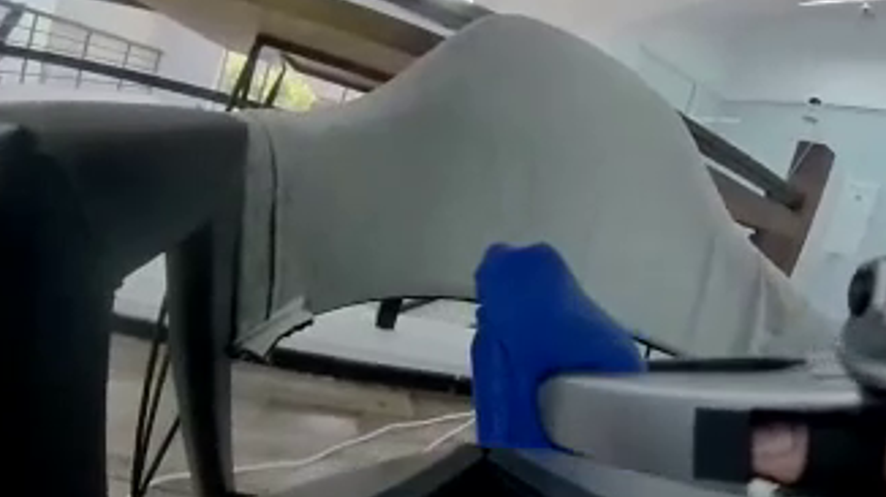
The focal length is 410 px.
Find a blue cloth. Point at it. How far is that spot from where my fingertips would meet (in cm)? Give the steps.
Where the fingertips would meet: pixel (500, 439), depth ≈ 11.0 cm
Blue cloth: pixel (539, 327), depth ≈ 14.7 cm
Ahead = object depth - fingertip depth = 14.7 - 11.0 = 3.7 cm
Right of the fingertips ≈ 1.6 cm
Down from the fingertips ≈ -2.6 cm
Straight-line distance = √(ahead² + right² + down²) = √(3.7² + 1.6² + (-2.6)²) = 4.8 cm
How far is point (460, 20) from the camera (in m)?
0.936
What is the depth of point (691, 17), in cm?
255.4
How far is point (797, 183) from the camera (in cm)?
156.0
